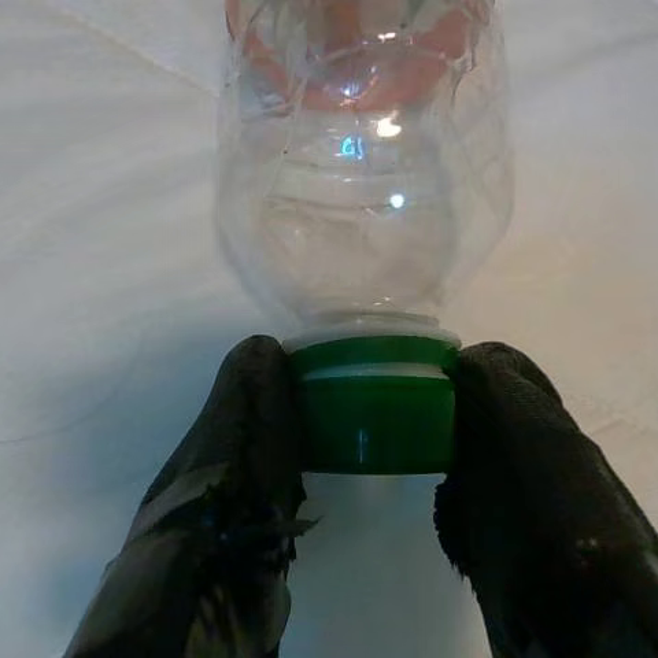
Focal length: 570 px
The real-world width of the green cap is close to 23 mm.
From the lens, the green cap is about 80 mm away.
